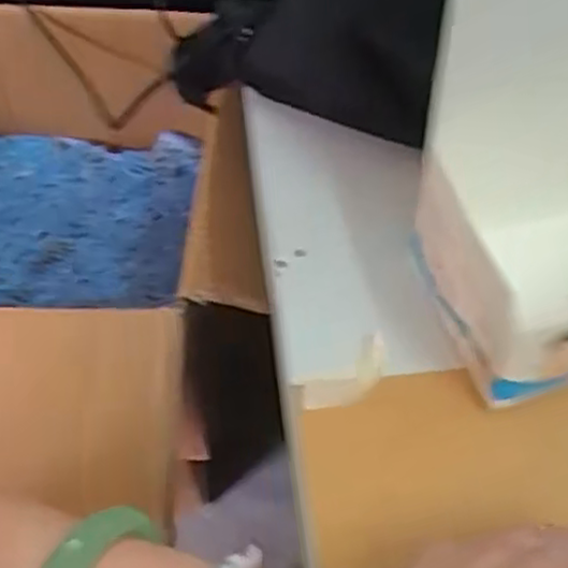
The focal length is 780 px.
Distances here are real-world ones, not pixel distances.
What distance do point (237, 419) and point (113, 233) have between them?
29.4 centimetres

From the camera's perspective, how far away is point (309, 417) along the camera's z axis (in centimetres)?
38.1

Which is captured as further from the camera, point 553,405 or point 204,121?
point 204,121

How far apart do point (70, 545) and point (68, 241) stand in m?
0.57

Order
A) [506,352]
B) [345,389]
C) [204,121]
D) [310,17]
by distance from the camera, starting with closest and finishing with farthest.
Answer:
[506,352] < [345,389] < [310,17] < [204,121]

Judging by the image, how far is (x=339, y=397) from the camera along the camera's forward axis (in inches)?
15.14

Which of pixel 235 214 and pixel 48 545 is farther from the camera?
pixel 235 214

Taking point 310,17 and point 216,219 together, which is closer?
point 310,17

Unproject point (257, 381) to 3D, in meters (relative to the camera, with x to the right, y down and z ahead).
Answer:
(-0.019, 0.072, 0.579)

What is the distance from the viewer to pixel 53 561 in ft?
0.87

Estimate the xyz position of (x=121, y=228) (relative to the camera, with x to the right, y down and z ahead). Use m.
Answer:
(-0.165, -0.057, 0.801)

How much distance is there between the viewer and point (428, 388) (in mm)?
380

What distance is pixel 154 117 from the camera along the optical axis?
2.708 feet

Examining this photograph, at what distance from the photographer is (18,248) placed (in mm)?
795

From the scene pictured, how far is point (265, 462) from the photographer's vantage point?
1.944ft

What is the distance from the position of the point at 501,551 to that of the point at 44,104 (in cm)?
71.6

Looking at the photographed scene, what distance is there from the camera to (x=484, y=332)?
1.143ft

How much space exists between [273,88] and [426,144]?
15.0 centimetres

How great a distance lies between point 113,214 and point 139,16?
19.8cm

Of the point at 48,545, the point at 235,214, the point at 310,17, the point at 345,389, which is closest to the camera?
the point at 48,545

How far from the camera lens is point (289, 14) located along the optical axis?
471 mm

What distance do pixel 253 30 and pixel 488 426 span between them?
0.28 metres

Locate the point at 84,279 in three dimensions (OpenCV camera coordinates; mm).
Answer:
(-196, -5, 775)
